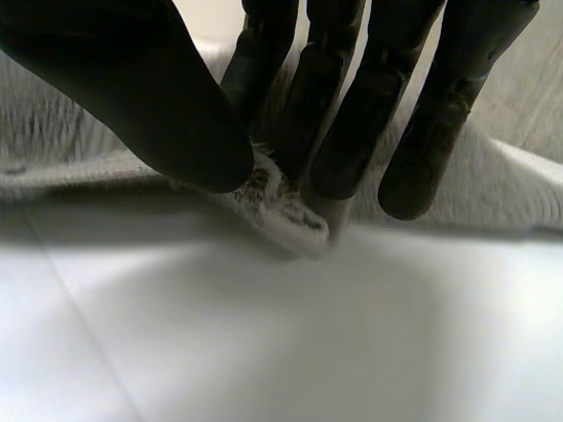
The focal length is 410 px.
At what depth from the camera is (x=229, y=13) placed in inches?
30.61

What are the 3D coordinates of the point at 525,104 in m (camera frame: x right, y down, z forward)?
(0.301, -0.132, 0.498)

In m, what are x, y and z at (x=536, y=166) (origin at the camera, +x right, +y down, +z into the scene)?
(0.285, -0.049, 0.451)

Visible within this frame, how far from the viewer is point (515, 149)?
503 mm

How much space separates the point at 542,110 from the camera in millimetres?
485

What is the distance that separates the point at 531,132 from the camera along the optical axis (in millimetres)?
498

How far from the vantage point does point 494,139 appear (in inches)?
20.79

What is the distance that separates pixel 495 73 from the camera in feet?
1.689

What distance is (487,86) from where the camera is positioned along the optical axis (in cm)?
52.4

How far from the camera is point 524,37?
1.595 feet

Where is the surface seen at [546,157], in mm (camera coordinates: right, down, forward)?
(322, -65, 491)

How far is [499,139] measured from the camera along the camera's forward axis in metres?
0.524
